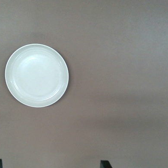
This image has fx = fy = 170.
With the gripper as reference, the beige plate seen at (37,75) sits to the left.
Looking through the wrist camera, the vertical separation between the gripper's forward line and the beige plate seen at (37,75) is 106 millimetres up.
